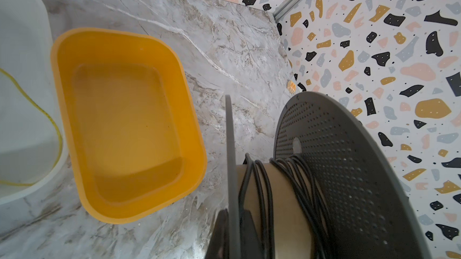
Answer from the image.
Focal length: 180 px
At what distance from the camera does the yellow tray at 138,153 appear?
29.4 cm.
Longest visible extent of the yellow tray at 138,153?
24.4 cm.
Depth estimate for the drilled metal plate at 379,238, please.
7.6 cm.
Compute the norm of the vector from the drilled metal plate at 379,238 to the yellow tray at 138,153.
31.2 cm.
